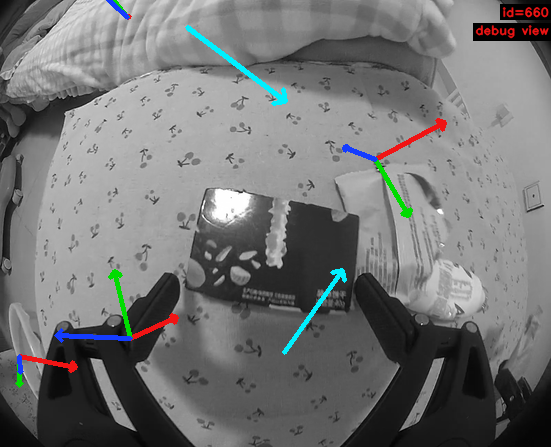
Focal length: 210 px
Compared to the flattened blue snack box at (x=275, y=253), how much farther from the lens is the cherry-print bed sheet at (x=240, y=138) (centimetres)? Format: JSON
{"estimate_cm": 4.6}
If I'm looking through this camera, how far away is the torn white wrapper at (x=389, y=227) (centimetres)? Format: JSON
{"estimate_cm": 12.3}
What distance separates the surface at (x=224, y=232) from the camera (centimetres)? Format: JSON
{"estimate_cm": 11.0}
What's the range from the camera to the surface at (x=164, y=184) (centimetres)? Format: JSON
{"estimate_cm": 14.2}
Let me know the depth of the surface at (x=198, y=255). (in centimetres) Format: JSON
{"estimate_cm": 10.7}
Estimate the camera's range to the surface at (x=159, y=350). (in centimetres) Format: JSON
{"estimate_cm": 11.1}
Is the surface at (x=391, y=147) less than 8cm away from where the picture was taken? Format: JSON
{"estimate": false}
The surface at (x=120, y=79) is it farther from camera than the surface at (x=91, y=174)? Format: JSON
{"estimate": true}
